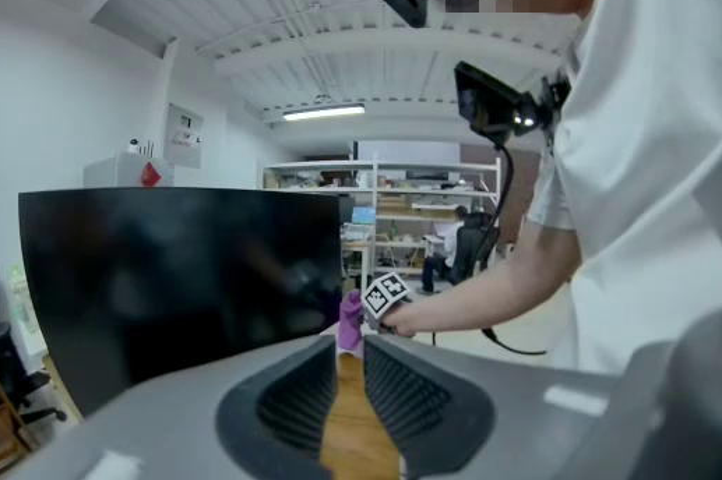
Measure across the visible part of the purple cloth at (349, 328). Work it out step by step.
Actual span ≈ 17.0 cm
Opposite edges: (348, 351), (352, 291)
Span in the image = √((352 - 348)² + (351 - 291)²) = 60 px
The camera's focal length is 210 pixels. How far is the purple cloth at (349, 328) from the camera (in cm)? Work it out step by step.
Depth = focal length · actual span / span in the image = 210 · 17.0 / 60 = 59.5 cm
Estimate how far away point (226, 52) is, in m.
1.676
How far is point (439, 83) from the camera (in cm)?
220.2
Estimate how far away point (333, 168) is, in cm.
321.0
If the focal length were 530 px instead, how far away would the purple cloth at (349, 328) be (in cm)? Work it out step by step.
Depth = focal length · actual span / span in the image = 530 · 17.0 / 60 = 150.2 cm
